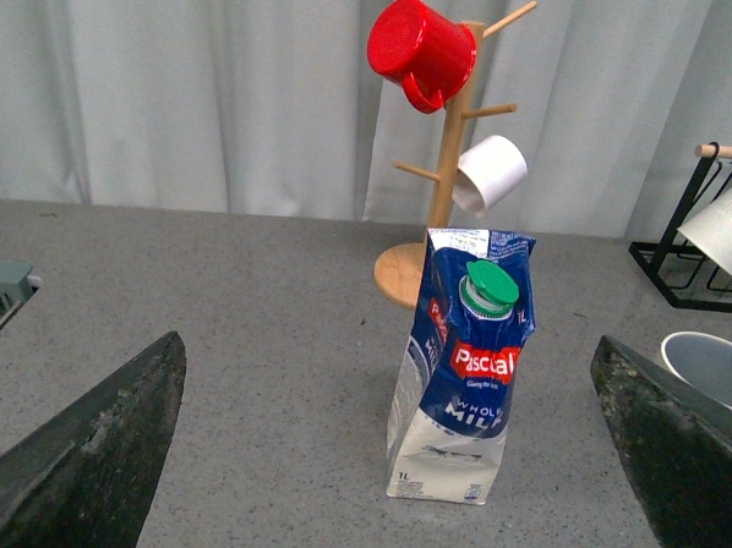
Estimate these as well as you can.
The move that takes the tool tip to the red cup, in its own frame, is 5.8 centimeters to the right, 1.7 centimeters up and 34.7 centimeters forward.
